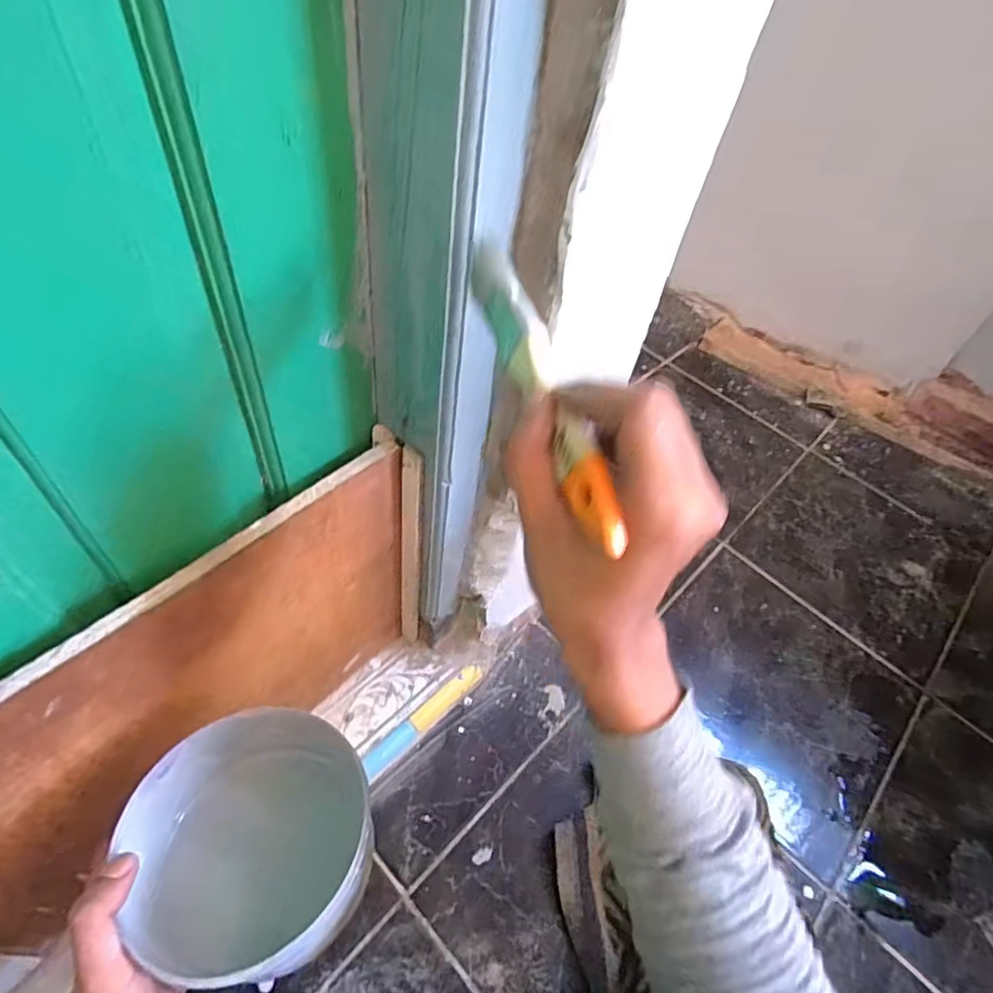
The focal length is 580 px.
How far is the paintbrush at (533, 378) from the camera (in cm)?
25.1
